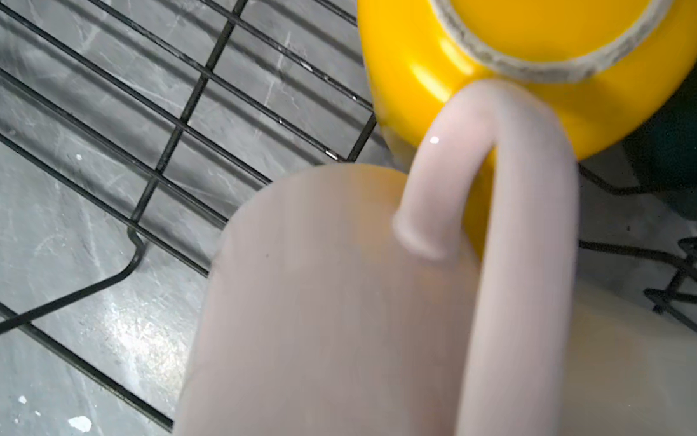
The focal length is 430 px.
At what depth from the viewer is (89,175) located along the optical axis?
0.225 metres

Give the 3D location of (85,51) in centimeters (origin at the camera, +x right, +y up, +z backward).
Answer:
(-13.5, 7.9, -22.2)

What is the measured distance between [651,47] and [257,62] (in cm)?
16.9

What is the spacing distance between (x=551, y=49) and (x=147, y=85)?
195 millimetres

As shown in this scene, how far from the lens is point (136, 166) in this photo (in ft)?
0.716

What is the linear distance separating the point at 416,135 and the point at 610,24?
42 millimetres

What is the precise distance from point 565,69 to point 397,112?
36 mm

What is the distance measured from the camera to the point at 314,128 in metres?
0.214

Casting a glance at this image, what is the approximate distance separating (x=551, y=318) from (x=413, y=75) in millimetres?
56

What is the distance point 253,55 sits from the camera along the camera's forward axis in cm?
21.5

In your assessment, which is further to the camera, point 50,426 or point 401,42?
point 50,426

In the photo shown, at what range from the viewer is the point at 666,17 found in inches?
3.45

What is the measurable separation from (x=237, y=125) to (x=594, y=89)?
165mm

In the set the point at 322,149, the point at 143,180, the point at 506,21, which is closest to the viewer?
the point at 506,21

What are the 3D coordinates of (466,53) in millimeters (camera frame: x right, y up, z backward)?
(24, 31, -89)

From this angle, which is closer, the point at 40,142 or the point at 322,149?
the point at 322,149

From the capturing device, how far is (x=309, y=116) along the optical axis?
8.41 inches

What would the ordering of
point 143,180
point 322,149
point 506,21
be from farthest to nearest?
point 143,180 > point 322,149 > point 506,21

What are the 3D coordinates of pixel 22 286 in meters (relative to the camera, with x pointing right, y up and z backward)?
(-0.180, -0.036, -0.230)

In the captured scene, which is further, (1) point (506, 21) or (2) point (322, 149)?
(2) point (322, 149)

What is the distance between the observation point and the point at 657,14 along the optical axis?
0.284 ft

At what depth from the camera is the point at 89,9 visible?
221 millimetres

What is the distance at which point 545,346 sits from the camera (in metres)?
0.062
